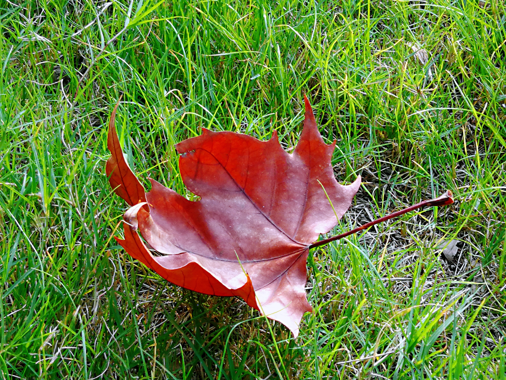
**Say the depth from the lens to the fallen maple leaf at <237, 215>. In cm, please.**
48 centimetres

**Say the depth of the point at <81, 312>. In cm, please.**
49 centimetres

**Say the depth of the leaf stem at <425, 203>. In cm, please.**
47 centimetres

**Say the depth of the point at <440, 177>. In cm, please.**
60 centimetres

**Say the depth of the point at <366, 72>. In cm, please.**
64 centimetres

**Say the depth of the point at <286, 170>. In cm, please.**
50 centimetres

